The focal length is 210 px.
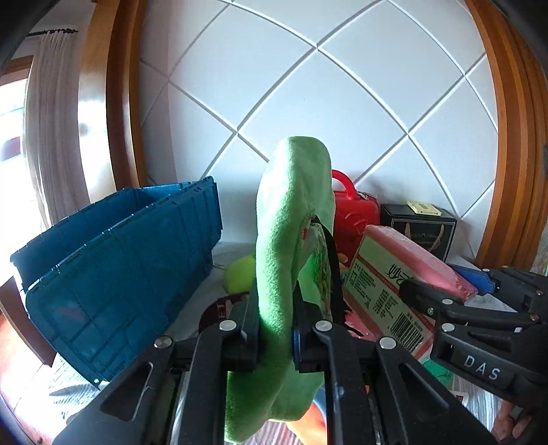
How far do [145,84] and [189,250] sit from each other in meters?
0.799

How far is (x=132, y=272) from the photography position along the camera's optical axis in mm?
289

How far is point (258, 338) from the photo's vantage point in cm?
7.5

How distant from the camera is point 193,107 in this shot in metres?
0.653

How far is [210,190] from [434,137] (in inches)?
30.19

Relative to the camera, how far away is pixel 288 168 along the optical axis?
13.2cm

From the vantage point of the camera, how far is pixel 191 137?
2.313 ft

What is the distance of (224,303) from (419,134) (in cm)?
76.8

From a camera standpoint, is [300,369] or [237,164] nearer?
[300,369]

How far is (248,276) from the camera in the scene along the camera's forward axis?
15.87 inches

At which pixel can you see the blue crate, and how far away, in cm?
(112, 281), 24.6 cm

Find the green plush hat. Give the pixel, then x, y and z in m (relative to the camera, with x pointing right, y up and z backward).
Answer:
(290, 246), at (0.008, -0.007, -0.101)

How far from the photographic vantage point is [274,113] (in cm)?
61.9

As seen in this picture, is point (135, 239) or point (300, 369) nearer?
point (300, 369)

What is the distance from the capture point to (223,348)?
0.068 meters

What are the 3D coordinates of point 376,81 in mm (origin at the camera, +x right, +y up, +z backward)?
(335, 489, -496)

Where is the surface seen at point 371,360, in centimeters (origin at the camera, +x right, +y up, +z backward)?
(3.7, -5.0, -6.3)

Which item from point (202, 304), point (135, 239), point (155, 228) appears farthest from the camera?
point (202, 304)

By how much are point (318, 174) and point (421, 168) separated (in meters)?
0.673
